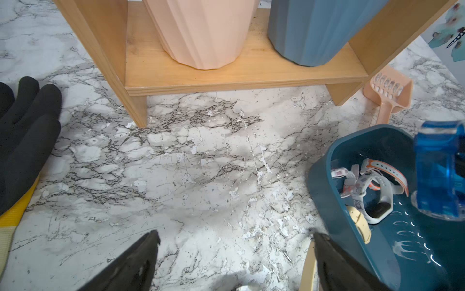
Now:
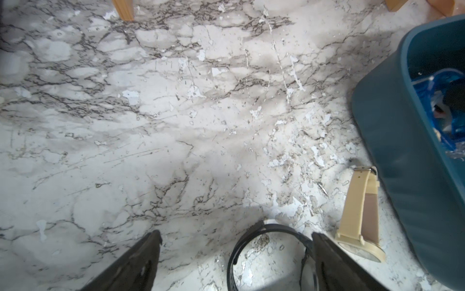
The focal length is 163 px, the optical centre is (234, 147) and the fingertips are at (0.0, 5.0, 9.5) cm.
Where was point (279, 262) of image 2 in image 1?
out of view
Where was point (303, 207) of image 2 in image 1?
[271, 273]
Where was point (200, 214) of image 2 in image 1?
[186, 283]
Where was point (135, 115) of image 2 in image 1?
[141, 200]
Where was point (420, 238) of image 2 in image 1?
out of view
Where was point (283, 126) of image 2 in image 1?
[255, 203]
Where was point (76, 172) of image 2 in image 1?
[93, 249]
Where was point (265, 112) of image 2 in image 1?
[240, 192]
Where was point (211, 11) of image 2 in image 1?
[202, 116]
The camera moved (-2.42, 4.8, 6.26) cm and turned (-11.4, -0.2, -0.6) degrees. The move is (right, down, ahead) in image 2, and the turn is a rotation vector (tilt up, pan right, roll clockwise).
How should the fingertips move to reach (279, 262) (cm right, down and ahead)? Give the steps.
Same point in image 1: out of view, so can't triangulate
Estimated depth: about 15.0 cm
Right of the camera: about 4.1 cm
Down from the camera: about 9.9 cm
From the fingertips = (right, down, depth) - fingertips = (4.1, 9.9, 15.0) - (0.0, 5.0, 9.5) = (4.1, 4.9, 5.5) cm
Would closing now pinch that exact spot? no
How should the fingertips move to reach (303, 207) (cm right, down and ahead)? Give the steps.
Same point in image 1: (271, 273)
Lens distortion: small
With the camera's turn undone = (271, 273) rotated by (11.4, 0.2, 0.6) degrees = (266, 228)
Parallax in x = 266 - 303 = -37 px
Pixels from centre = 266 - 234 = 32 px
Depth = (focal length * move right - pixels from centre * move ahead) / parallax = (163 * (-2.42) - 32 * 6.26) / (-37) = (-394.46 - 200.32) / (-37) = -594.78 / (-37) = 16.1 cm
Right of the camera: about 6.8 cm
Down from the camera: about 5.5 cm
From the fingertips = (right, down, depth) - fingertips = (6.8, 5.5, 16.1) - (0.0, 5.0, 9.5) = (6.8, 0.5, 6.6) cm
Would closing now pinch that exact spot? no
